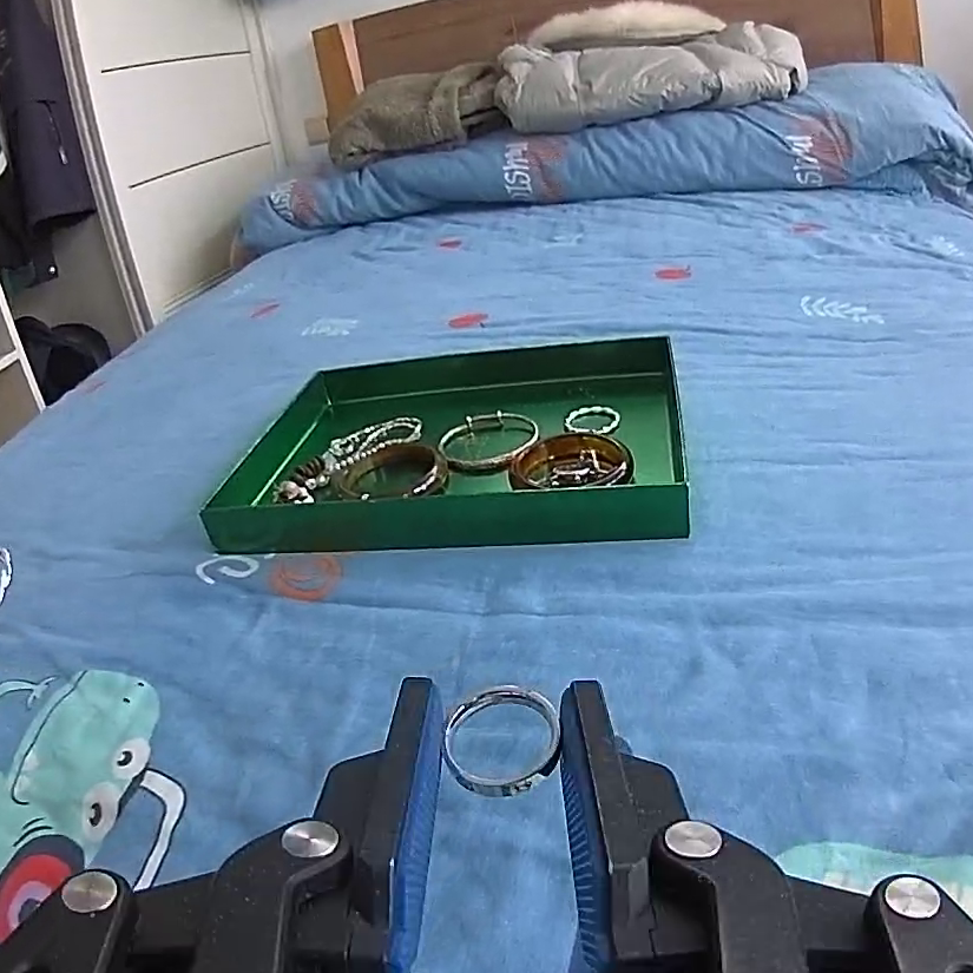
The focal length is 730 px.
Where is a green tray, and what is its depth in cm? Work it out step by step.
Position in the image: (624, 374)
Opposite edges: (242, 460), (680, 436)
Apparent span = sqrt((680 - 242)^2 + (460 - 436)^2) = 439 px
Real span: about 30.9 cm
Depth = focal length * real span / apparent span = 730 * 30.9 / 439 = 51.4 cm
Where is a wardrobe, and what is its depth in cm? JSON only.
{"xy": [152, 28], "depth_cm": 135.1}
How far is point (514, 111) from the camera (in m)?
1.24
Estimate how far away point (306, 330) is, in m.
0.84
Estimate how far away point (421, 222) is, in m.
1.35
